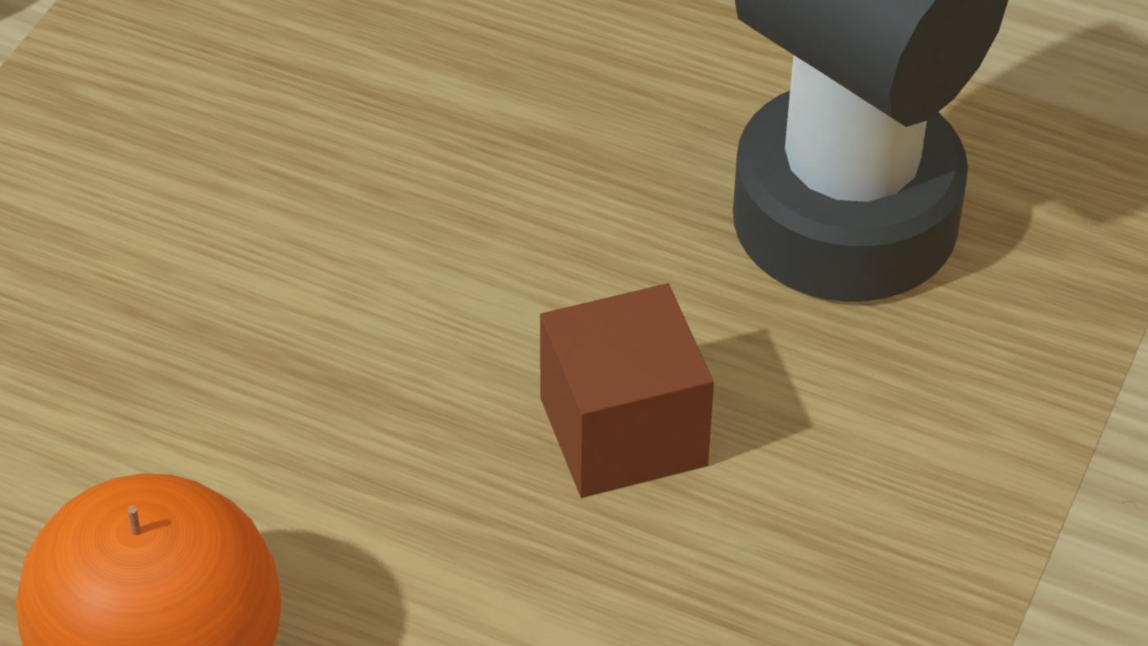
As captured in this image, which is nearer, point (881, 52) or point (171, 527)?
point (171, 527)

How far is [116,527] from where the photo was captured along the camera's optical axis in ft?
2.610

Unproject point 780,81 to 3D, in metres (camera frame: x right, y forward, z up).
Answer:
(0.073, 1.010, 0.085)

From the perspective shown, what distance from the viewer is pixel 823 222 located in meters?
0.919

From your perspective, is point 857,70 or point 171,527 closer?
point 171,527

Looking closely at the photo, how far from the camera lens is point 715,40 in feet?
3.359

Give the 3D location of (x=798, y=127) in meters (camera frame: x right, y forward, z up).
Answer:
(0.072, 0.917, 0.063)

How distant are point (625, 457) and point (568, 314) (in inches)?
1.87

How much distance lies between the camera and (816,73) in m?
0.892

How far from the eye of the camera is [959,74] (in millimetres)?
890

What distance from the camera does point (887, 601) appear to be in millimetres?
865

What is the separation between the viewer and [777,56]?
101.9cm

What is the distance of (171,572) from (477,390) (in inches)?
6.25

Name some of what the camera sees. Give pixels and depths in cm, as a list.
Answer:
- block (626, 389): 86.4 cm

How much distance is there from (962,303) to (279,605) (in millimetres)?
260

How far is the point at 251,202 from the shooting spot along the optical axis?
0.971 meters

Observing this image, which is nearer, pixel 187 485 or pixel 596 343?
pixel 187 485

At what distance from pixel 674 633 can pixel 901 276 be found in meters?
0.153
